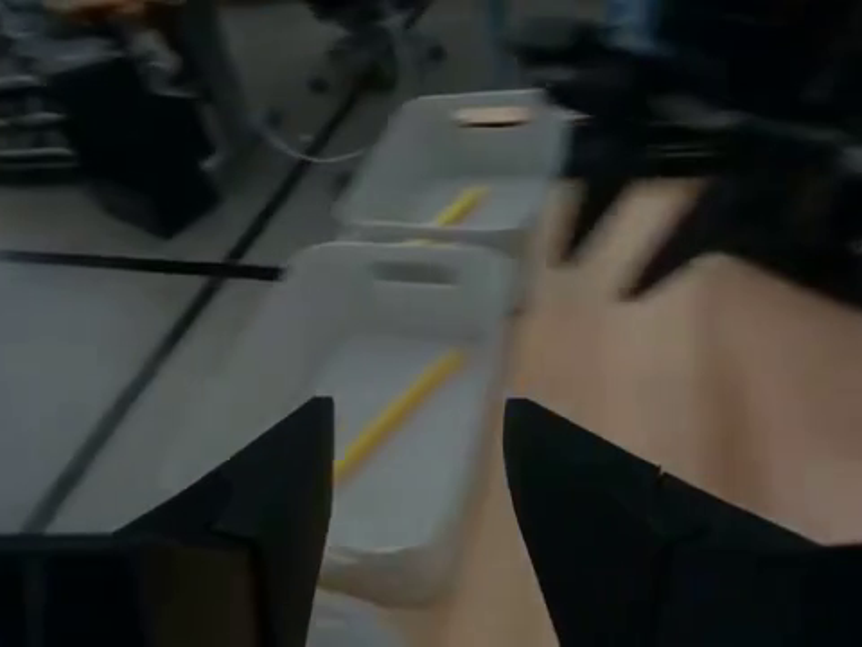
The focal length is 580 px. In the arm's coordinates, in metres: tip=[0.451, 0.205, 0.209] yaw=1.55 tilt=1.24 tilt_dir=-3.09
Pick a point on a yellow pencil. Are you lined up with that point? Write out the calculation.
Yellow pencil: at (399, 410)
Spot straight below the gripper: below the image
Offset right in the image ≈ -0.039 m
Offset up in the image ≈ 0.181 m
Image right, in the arm's axes = (cos(yaw), sin(yaw)) = (cos(1.55), sin(1.55)) = (0.021, 1.000)
Image up, in the arm's axes = (-sin(yaw), cos(yaw)) = (-1.000, 0.021)
Move = offset right × image right + offset up × image up = -0.039 × (0.021, 1.000) + 0.181 × (-1.000, 0.021) = (-0.182, -0.035) m
Target = tip + move = (0.451, 0.205) + (-0.182, -0.035) = (0.269, 0.170) m
Distance to move = √((-0.182)² + (-0.035)²) = 0.185 m
Lined up (within 0.02 m)? 0.185 ≥ 0.02, so no
